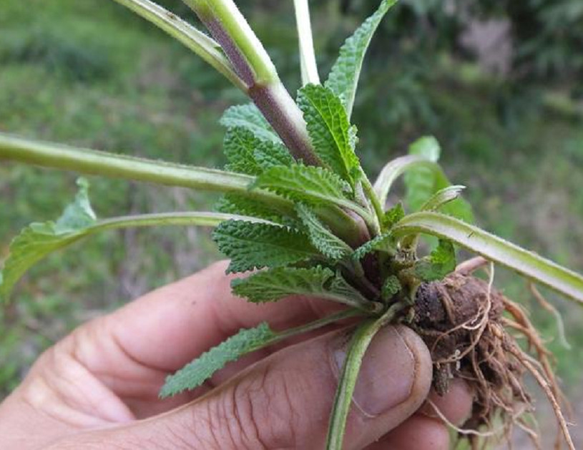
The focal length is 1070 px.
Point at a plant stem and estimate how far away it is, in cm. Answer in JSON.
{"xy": [171, 220], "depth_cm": 24.4}
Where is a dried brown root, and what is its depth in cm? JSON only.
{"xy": [486, 354], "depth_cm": 25.4}
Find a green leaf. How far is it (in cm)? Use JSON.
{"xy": [239, 350], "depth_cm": 24.0}
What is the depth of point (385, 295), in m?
0.236
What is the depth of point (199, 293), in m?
0.307
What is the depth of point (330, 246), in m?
0.218
